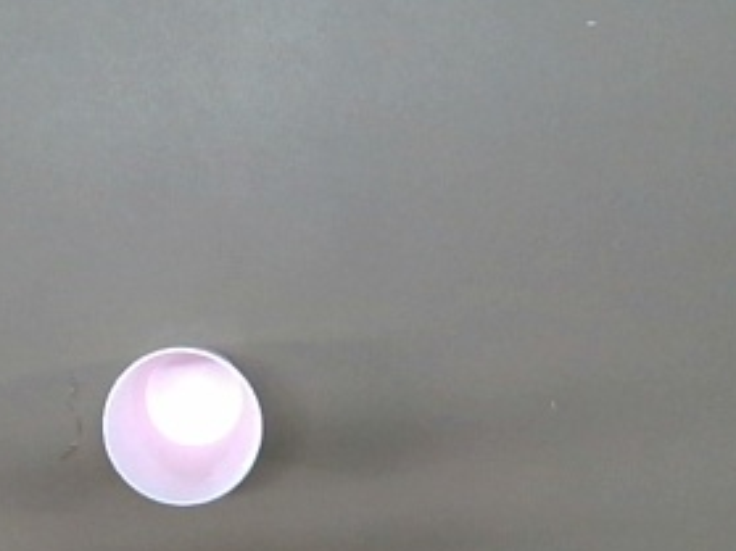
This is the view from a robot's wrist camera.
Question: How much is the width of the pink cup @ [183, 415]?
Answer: roughly 8.3 centimetres

